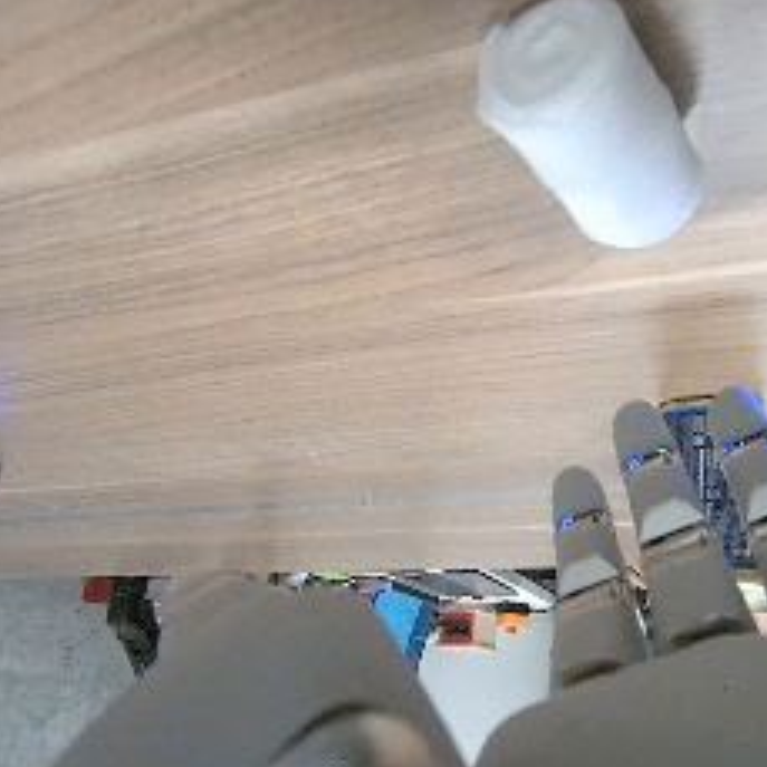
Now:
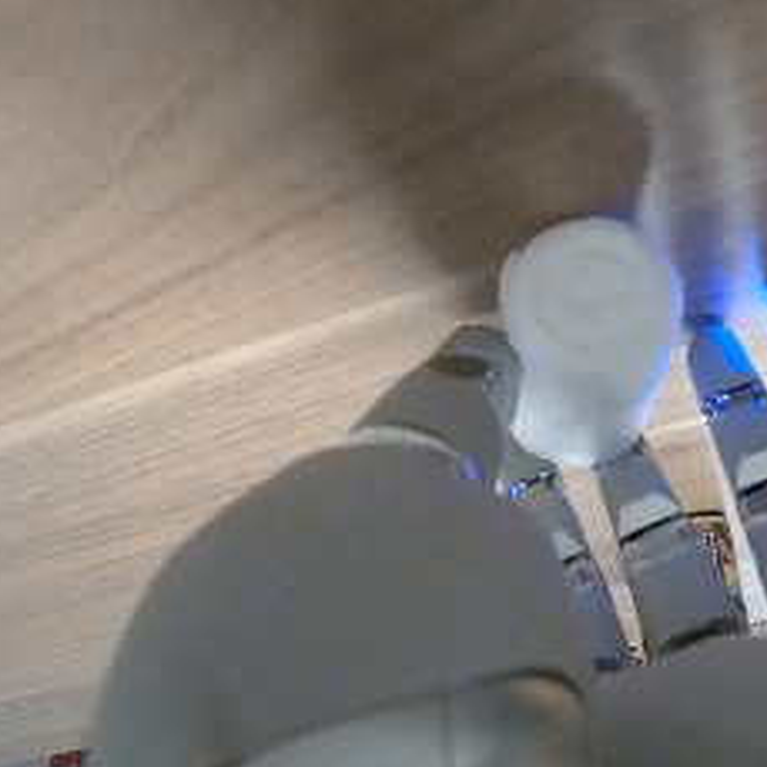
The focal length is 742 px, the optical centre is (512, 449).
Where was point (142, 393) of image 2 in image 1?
[253, 115]
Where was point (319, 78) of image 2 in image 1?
out of view
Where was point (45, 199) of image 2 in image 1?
out of view
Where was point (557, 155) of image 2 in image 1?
out of view
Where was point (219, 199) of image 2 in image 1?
out of view
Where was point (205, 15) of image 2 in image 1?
out of view
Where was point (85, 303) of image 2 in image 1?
out of view
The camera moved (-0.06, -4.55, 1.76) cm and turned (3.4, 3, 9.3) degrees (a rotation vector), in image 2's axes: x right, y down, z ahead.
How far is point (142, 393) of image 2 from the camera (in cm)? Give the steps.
In image 1: (253, 115)
Lens distortion: small, but non-square pixels can throw off triangulation
Depth: about 18.4 cm
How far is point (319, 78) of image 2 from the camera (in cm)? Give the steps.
In image 1: out of view, so can't triangulate
Depth: about 11.1 cm
